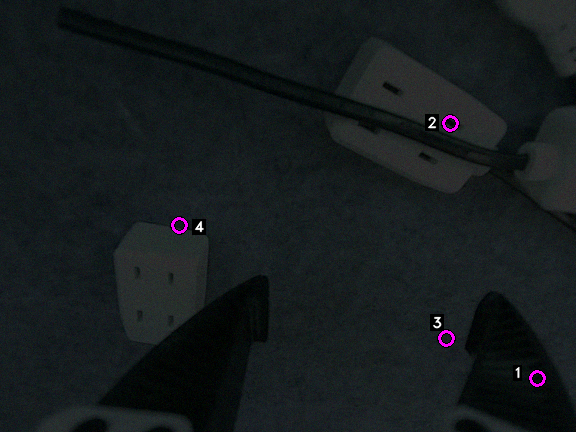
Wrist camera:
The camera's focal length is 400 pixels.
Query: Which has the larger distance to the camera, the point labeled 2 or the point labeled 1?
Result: the point labeled 2
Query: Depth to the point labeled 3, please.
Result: 201 mm
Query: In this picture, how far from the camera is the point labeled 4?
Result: 157 mm
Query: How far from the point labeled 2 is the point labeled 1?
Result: 74 mm
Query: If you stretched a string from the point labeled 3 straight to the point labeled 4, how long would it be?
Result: 139 mm
